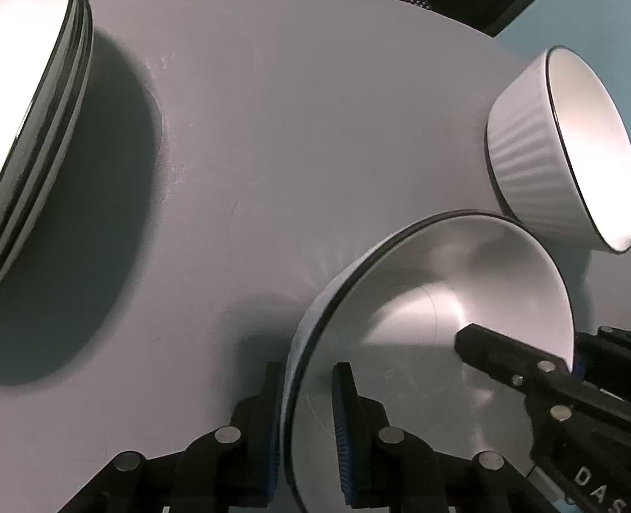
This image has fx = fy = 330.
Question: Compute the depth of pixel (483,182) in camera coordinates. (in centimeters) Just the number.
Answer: 16.3

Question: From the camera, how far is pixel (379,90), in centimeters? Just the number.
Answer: 14.9

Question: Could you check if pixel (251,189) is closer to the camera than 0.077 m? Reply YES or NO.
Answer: NO.

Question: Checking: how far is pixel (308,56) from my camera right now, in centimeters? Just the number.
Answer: 14.0

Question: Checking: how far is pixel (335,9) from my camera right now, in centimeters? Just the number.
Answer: 14.6

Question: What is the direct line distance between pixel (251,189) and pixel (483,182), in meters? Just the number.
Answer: 0.124

